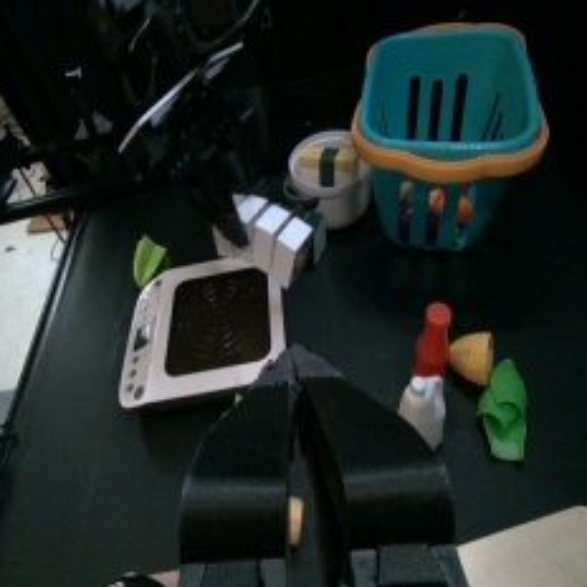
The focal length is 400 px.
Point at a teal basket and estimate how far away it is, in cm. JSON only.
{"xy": [461, 127], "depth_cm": 55.5}
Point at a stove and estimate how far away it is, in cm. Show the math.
Location: (206, 330)
Edge pixels: (127, 339), (283, 322)
Size in the image = √((283 − 127)² + (339 − 322)²) = 157 px
True size ≈ 16.6 cm
Depth = focal length × true size ÷ size in the image = 400 × 16.6 ÷ 157 = 42.3 cm
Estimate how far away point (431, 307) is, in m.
0.336
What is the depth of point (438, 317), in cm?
32.9
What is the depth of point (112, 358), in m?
0.442
